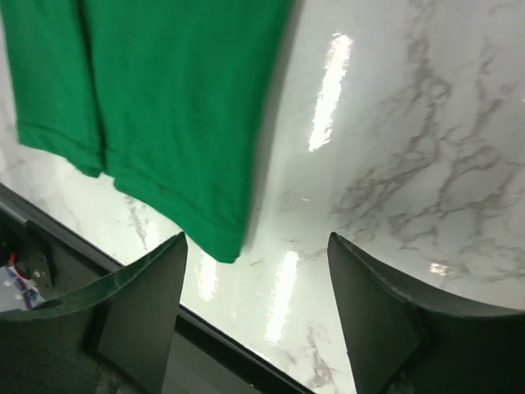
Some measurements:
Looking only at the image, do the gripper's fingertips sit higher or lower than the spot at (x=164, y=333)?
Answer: higher
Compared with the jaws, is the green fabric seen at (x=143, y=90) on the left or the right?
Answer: left
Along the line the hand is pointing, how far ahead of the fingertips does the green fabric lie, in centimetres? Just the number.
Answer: 8.7
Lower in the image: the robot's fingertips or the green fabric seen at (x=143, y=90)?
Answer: the robot's fingertips
